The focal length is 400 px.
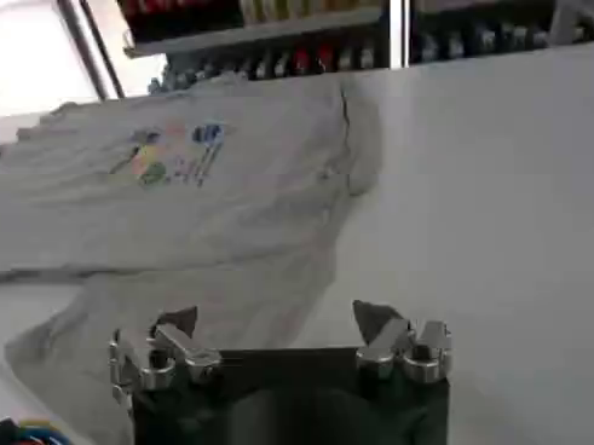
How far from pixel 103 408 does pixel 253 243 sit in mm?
155

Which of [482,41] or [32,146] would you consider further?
[482,41]

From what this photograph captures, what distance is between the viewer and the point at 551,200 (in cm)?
31.4

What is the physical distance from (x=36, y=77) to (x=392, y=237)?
8.822 feet

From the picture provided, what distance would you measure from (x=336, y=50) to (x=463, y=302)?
1259mm

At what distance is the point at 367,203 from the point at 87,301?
0.788 ft

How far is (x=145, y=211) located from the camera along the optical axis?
15.43 inches

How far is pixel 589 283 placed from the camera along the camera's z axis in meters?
0.249

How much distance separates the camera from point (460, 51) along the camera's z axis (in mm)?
1235

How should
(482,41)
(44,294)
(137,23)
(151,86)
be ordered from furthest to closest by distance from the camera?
(151,86), (137,23), (482,41), (44,294)

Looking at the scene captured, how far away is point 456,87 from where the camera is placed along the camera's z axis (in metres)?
0.501

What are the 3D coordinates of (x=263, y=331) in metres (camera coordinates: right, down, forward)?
(-0.023, 0.071, 0.258)

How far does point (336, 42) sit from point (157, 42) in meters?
0.610

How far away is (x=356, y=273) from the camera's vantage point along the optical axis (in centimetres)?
28.5

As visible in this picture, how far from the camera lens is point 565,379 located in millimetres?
208

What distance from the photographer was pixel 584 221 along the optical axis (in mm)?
290

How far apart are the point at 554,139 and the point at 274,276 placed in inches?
11.27

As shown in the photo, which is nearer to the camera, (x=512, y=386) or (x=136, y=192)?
(x=512, y=386)

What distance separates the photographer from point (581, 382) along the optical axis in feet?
0.674

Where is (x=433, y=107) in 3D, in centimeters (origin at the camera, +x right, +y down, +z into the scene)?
(15.4, -13.1, 47.0)

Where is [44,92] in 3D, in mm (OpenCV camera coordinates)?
(-1537, -790, 2321)

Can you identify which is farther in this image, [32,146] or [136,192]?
[32,146]

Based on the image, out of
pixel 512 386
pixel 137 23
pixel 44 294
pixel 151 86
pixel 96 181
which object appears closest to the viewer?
pixel 512 386
